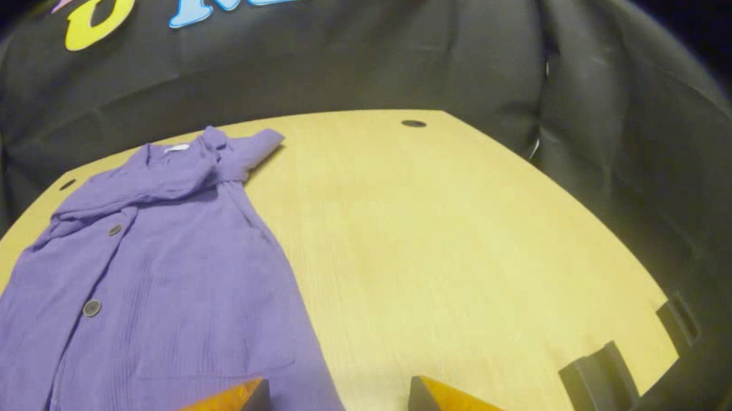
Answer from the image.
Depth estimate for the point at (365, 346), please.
16 cm.
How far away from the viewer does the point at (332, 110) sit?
67 cm.
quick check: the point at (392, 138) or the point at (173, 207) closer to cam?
The point at (173, 207).
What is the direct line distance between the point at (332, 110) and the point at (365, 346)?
63 cm.
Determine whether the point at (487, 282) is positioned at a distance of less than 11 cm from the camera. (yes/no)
No.
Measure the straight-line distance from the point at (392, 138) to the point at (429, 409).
47 cm.
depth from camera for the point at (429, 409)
10 cm.
